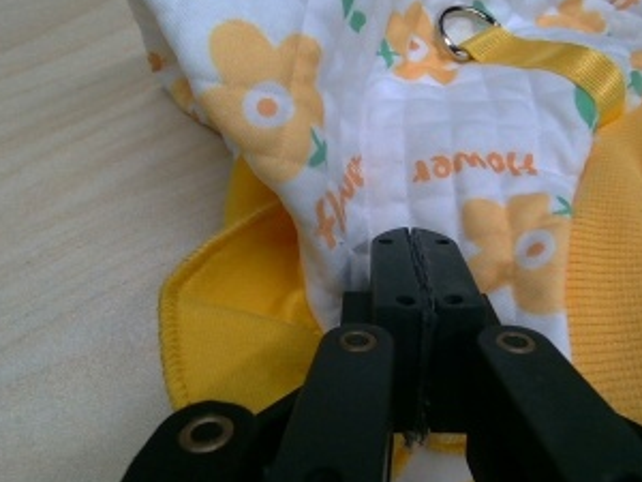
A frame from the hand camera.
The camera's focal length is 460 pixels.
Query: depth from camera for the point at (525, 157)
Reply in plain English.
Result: About 0.093 m.
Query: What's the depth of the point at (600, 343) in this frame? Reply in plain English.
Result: About 0.080 m from the camera.
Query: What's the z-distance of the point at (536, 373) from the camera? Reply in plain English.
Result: Roughly 0.058 m from the viewpoint.
